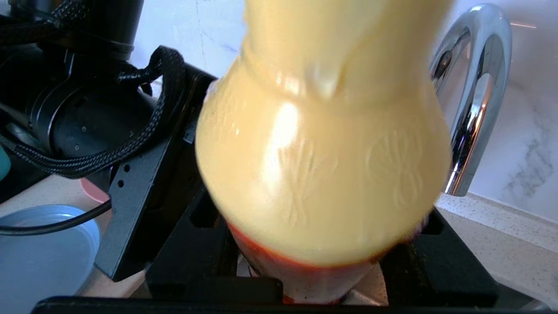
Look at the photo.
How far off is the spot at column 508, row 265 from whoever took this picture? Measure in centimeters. Around 40.9 cm
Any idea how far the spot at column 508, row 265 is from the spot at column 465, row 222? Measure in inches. Around 3.1 in
